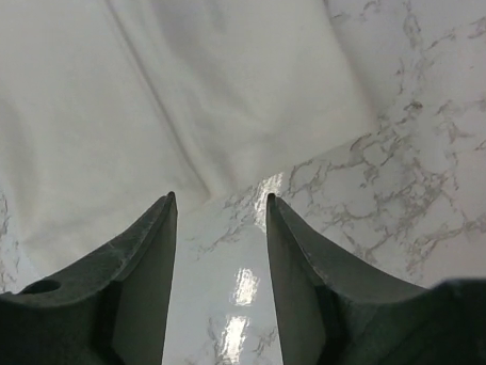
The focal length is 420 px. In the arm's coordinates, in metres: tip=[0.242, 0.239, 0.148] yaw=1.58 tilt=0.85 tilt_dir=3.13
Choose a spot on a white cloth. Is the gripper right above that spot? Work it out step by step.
White cloth: pixel (135, 47)
Going straight down, the gripper lands at: (218, 177)
Error right in the picture ≈ -0.054 m
Error up in the picture ≈ 0.088 m
Picture right, in the arm's axes = (cos(yaw), sin(yaw)) = (cos(1.58), sin(1.58)) = (-0.009, 1.000)
Picture up, in the arm's axes = (-sin(yaw), cos(yaw)) = (-1.000, -0.009)
Move = error right · picture right + error up · picture up = -0.054 · (-0.009, 1.000) + 0.088 · (-1.000, -0.009) = (-0.088, -0.055) m
New position = tip + move = (0.242, 0.239) + (-0.088, -0.055) = (0.154, 0.184) m
Length of the move = √((-0.088)² + (-0.055)²) = 0.104 m
Lined up (within 0.02 m)? 0.104 ≥ 0.02, so no
